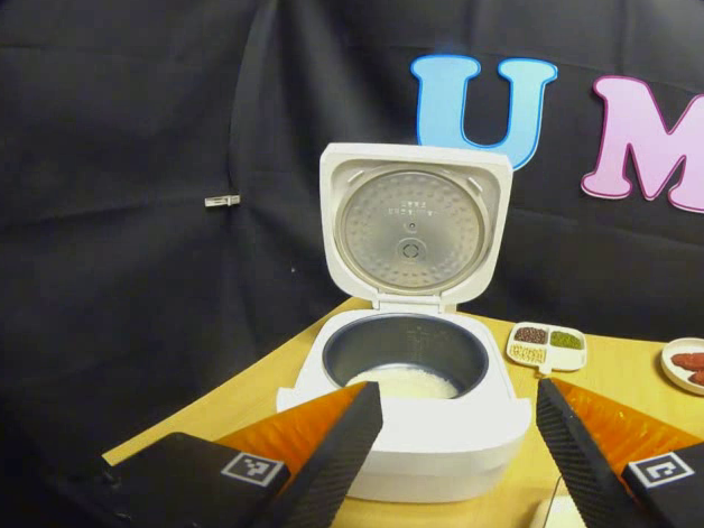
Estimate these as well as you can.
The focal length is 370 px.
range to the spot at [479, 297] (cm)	80.1
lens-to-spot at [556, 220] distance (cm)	65.5
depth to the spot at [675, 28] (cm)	34.6
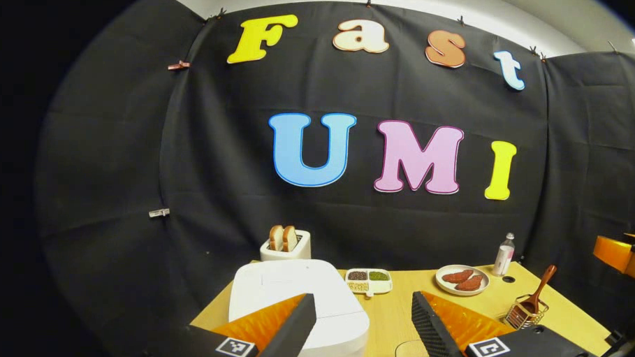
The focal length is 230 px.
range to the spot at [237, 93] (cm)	81.9
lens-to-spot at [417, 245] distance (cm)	77.3
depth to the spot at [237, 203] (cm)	85.2
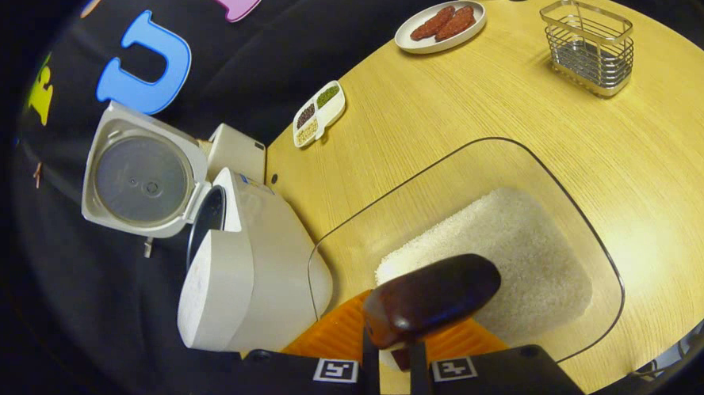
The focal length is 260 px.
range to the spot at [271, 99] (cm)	65.4
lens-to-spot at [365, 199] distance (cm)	35.2
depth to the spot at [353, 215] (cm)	35.3
